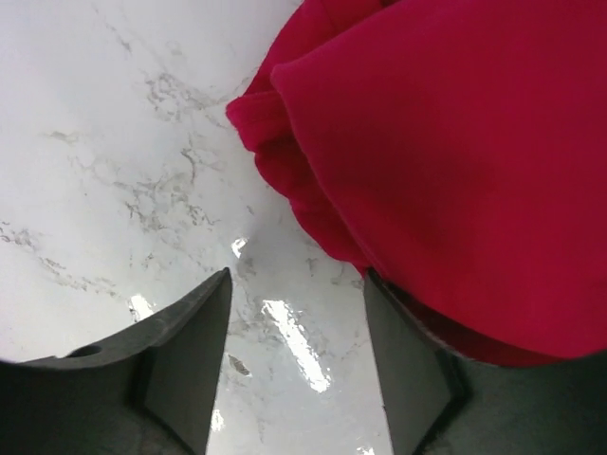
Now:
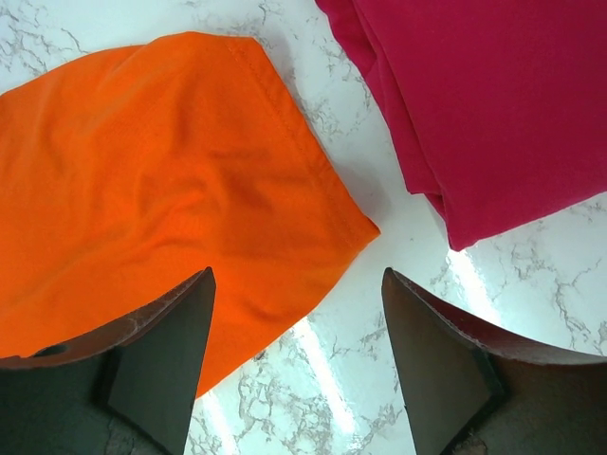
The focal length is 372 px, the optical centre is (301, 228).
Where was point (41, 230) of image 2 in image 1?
out of view
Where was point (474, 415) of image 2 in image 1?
on the gripper
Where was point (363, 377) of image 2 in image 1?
out of view
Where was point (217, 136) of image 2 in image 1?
hidden
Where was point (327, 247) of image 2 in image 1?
out of view
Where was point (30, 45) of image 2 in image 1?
out of view
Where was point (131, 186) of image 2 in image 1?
hidden
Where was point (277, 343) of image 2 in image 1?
out of view
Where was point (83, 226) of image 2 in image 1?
out of view
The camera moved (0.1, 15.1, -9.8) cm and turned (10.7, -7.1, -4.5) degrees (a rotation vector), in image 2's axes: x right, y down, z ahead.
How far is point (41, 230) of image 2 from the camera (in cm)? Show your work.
In image 1: out of view, so can't triangulate
Depth by eye ≈ 31.8 cm
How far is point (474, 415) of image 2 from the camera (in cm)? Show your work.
In image 1: it moves with the camera, so can't triangulate
Depth by eye ≈ 7.1 cm
